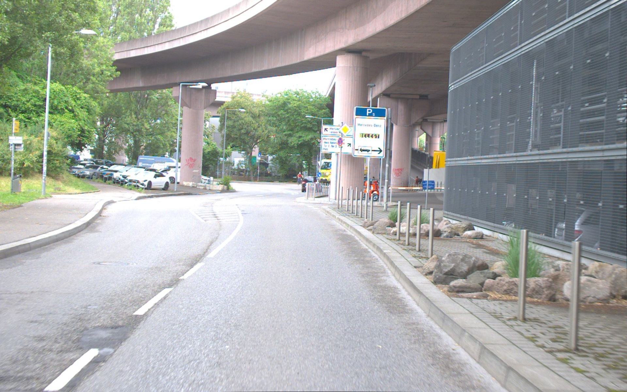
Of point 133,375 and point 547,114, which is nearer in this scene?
point 133,375

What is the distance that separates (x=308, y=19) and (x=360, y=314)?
199 ft

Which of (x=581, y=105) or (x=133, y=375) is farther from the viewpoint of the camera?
(x=581, y=105)

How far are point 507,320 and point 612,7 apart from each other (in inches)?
408

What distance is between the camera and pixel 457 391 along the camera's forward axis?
8341 millimetres

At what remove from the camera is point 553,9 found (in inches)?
972

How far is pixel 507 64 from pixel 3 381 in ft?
76.9

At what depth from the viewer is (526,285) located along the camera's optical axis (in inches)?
537

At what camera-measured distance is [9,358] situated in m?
9.24

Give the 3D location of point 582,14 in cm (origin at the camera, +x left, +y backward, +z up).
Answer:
(-539, -2227, 351)

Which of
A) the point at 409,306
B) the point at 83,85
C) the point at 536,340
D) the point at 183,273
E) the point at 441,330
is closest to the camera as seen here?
the point at 536,340

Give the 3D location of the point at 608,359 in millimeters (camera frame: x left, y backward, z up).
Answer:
(-2394, -9018, -1340)

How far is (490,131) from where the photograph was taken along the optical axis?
106ft

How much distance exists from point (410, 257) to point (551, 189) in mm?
5570

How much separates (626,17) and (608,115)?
1.76 meters

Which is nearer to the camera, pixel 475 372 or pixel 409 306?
pixel 475 372

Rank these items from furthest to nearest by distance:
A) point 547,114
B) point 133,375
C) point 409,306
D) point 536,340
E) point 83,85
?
point 83,85 → point 547,114 → point 409,306 → point 536,340 → point 133,375

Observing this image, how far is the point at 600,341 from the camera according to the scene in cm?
1014

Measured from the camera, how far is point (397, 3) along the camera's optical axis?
5474 cm

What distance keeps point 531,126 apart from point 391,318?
15020mm

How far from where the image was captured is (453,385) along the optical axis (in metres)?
8.54

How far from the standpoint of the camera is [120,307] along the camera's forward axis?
43.5ft

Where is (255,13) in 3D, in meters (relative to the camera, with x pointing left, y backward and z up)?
(3.78, -74.97, 11.90)
